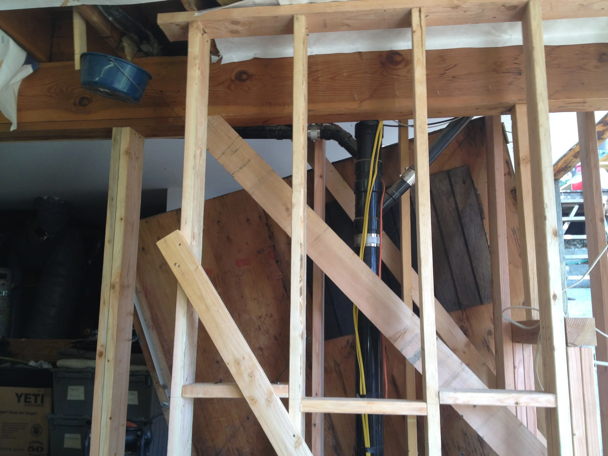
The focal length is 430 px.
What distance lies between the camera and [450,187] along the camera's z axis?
2412mm

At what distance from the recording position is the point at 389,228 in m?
2.43

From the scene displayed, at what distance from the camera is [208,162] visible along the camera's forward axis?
9.78 feet

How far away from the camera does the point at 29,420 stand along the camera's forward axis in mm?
3307

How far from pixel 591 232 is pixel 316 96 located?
150cm

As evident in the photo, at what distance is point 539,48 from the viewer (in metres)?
1.37

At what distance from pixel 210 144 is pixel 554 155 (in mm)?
2738

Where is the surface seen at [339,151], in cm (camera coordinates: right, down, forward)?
(25, -53, 300)

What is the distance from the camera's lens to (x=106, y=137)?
2.00 m

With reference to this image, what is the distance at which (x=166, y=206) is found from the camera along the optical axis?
4.08m

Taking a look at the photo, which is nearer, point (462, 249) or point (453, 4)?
point (453, 4)

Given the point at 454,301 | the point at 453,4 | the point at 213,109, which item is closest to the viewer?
the point at 453,4

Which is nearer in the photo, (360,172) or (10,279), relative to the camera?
(360,172)

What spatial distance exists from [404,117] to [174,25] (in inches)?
37.9

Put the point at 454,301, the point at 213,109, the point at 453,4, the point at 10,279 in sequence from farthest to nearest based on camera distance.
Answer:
1. the point at 10,279
2. the point at 454,301
3. the point at 213,109
4. the point at 453,4

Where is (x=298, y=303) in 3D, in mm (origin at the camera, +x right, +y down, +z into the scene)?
(-18, 227, 1303)

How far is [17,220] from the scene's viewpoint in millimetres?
4695

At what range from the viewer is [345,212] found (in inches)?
95.7

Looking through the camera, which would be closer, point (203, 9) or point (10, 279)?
point (203, 9)

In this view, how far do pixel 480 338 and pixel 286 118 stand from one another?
4.98 feet

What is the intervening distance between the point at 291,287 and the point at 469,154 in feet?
5.16

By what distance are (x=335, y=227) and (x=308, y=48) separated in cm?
103

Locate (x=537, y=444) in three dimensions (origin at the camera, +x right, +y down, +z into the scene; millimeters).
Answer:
(764, 707, 1411)
